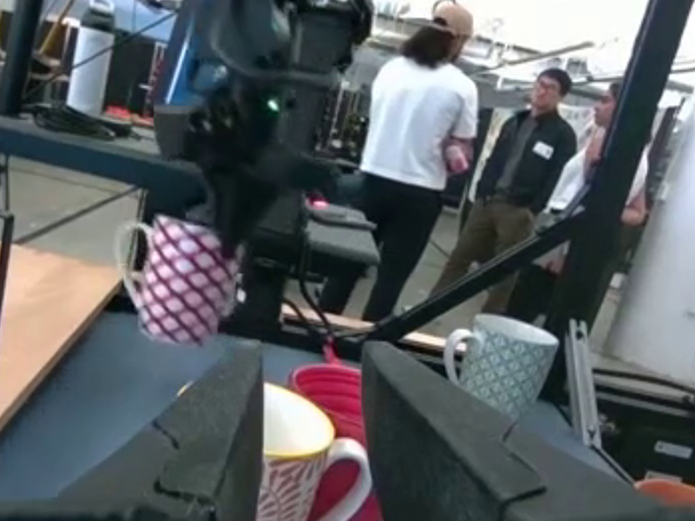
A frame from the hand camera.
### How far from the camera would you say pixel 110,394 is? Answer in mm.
530

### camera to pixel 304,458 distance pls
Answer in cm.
32

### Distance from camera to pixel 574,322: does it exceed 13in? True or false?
True.

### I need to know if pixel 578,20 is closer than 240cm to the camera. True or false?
False.

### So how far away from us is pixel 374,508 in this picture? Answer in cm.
42

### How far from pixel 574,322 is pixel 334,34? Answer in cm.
42

